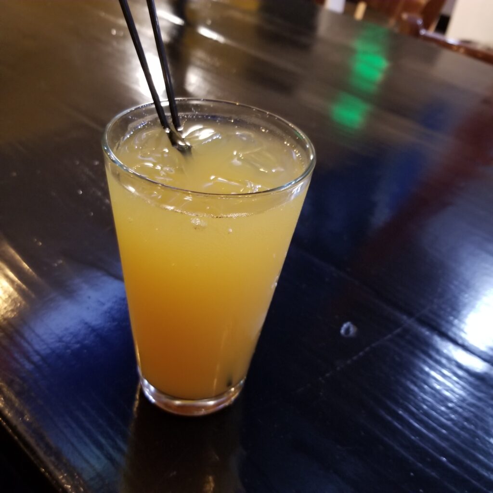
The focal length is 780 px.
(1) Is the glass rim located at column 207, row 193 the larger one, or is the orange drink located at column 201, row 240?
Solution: orange drink
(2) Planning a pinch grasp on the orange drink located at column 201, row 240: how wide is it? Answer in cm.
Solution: 8.0
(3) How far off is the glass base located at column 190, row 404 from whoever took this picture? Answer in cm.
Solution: 40.0
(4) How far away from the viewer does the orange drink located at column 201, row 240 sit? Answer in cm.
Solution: 34.1
